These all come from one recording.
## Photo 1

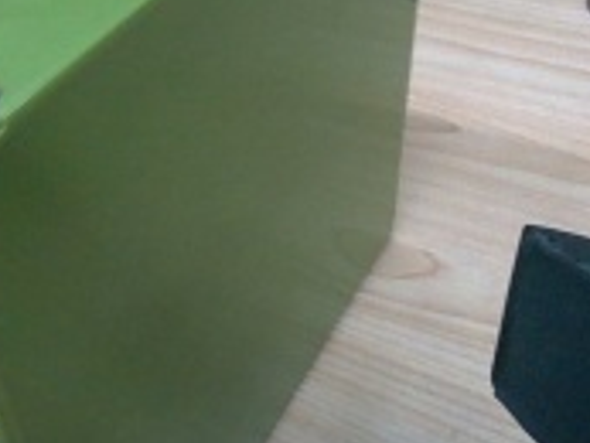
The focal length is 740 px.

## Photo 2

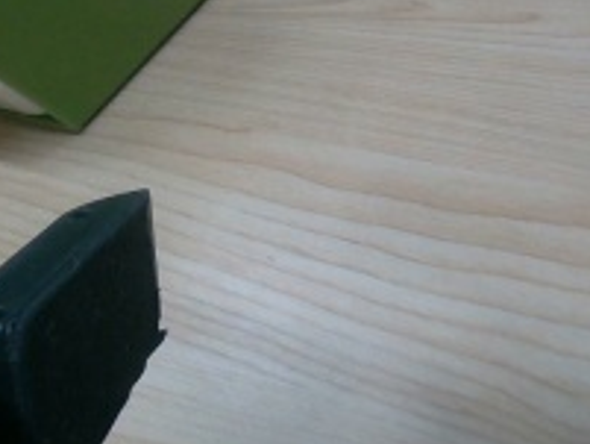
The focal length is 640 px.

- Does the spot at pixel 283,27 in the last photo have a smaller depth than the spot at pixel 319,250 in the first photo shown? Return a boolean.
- false
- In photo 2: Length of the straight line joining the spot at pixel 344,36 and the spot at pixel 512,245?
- 12.6 cm
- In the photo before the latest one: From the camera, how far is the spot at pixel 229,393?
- 14.9 cm
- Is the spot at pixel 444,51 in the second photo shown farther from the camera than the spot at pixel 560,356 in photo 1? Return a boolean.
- true
